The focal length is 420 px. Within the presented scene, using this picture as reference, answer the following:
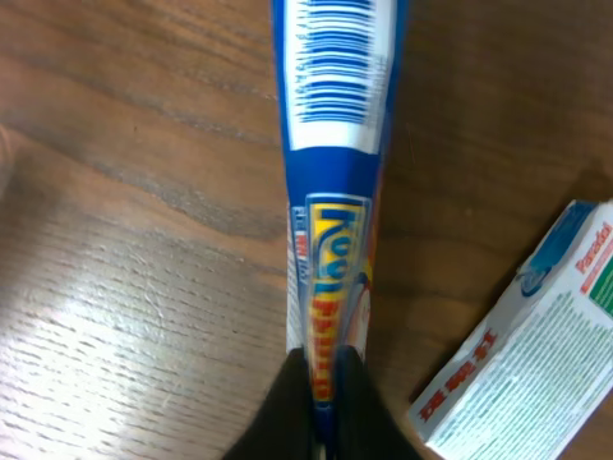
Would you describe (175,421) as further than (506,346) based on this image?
Yes

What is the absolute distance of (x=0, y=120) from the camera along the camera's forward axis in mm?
162

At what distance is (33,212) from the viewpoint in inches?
6.52

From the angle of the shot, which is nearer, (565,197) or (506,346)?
(506,346)

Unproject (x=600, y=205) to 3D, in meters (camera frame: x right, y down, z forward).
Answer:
(0.116, -0.010, 0.157)

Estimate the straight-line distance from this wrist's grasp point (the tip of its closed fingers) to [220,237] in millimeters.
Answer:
91

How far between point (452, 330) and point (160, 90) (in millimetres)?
159

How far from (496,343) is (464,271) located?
3.3 centimetres

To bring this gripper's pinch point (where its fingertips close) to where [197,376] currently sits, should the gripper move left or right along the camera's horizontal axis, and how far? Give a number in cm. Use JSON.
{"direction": "left", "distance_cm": 4.9}

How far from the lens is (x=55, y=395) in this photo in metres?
0.17

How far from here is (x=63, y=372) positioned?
0.564 feet

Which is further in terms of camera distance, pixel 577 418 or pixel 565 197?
pixel 565 197

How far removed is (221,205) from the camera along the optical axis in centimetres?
17.0

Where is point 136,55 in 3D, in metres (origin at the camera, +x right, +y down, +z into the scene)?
(-0.066, -0.068, 0.163)

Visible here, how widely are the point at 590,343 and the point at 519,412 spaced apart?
0.126 feet

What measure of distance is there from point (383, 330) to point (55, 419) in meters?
0.14

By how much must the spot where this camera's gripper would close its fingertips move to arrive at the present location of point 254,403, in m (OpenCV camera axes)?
(-0.026, 0.040, 0.084)

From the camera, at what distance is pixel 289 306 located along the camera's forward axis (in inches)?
6.59

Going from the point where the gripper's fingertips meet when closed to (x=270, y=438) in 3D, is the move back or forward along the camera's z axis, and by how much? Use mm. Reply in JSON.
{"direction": "back", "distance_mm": 37}

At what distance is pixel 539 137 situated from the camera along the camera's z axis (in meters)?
0.18

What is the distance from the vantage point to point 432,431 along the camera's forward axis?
15.8 centimetres

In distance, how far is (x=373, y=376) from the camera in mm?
181

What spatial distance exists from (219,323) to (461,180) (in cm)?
12.0

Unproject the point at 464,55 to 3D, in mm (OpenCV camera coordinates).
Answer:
(67, -74, 171)

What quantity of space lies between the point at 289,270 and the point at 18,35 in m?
0.14
